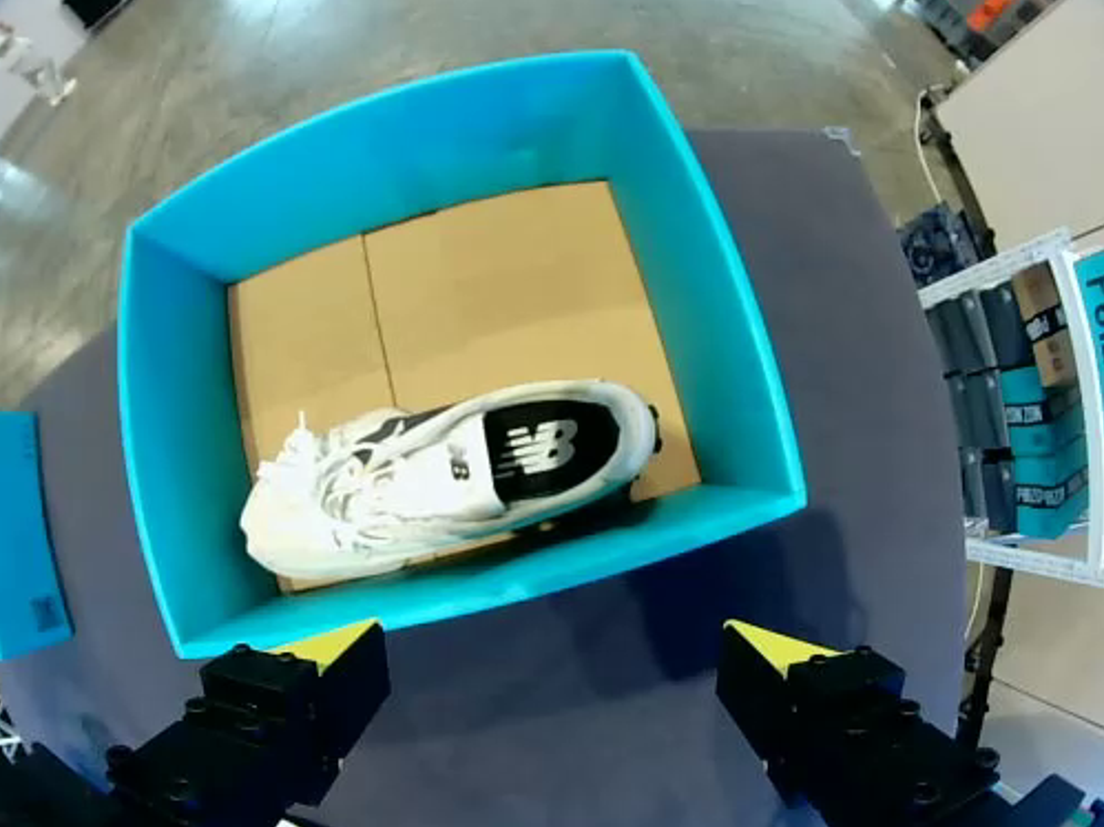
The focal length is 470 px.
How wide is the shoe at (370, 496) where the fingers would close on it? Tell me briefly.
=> The shoe at (370, 496): about 7.3 cm.
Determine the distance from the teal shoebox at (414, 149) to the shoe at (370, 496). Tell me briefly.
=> Estimated: 23.4 cm.
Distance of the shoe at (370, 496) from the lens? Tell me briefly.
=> 24.5 cm or so.
